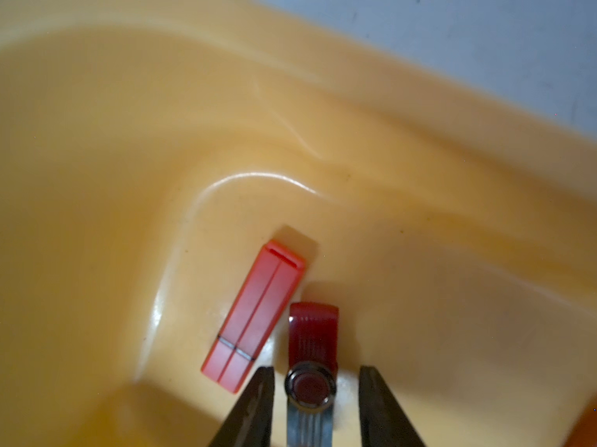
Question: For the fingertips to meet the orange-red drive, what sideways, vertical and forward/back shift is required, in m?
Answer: left 0.020 / up 0.021 / forward 0.009

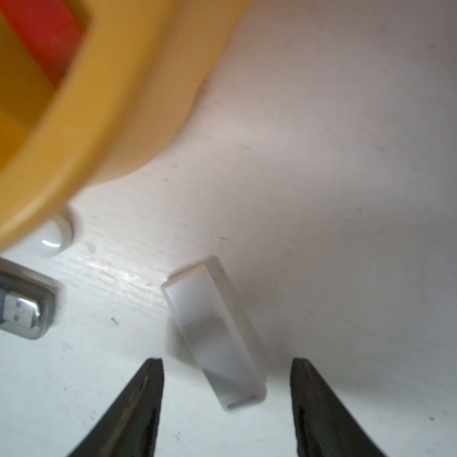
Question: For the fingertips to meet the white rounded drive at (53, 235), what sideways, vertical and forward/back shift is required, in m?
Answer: left 0.063 / up 0.043 / forward 0.022

